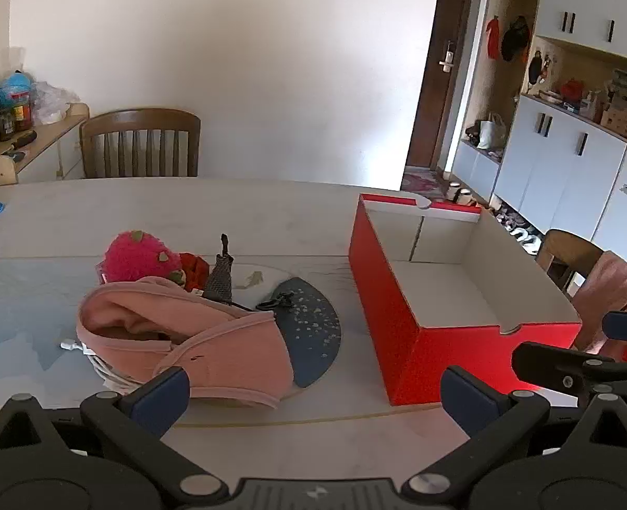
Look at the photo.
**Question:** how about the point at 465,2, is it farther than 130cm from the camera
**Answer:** Yes.

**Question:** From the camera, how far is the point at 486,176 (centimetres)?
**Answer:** Somewhere near 276.4cm.

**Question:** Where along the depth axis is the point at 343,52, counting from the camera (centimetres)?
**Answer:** I'd say 129.6cm.

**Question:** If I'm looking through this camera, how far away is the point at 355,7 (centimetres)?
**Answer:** Maybe 120.3cm.

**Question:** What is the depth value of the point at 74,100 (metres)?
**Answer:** Looks like 1.137m.

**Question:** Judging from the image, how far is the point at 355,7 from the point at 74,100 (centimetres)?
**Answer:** approx 106.5cm

